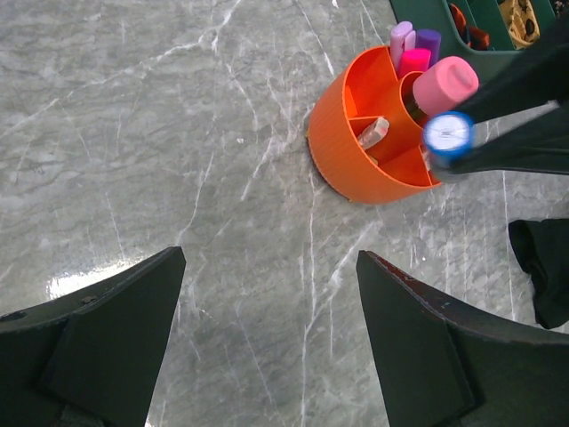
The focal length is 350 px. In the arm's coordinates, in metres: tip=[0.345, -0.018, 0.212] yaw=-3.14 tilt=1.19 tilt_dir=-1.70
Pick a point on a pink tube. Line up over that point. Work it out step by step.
Pink tube: at (444, 83)
Going straight down, the gripper lands at: (212, 290)
Gap right in the image ≈ 0.156 m
Gap up in the image ≈ 0.159 m
Image right, in the arm's axes = (cos(yaw), sin(yaw)) = (cos(-3.14), sin(-3.14)) = (-1.000, -0.002)
Image up, in the arm's axes = (-sin(yaw), cos(yaw)) = (0.002, -1.000)
Move = gap right · image right + gap up · image up = 0.156 · (-1.000, -0.002) + 0.159 · (0.002, -1.000) = (-0.156, -0.159) m
Target = tip + move = (0.345, -0.018) + (-0.156, -0.159) = (0.189, -0.177) m
Distance to move = √((-0.156)² + (-0.159)²) = 0.223 m
Lined up before the move (within 0.02 m)? 0.223 ≥ 0.02, so no
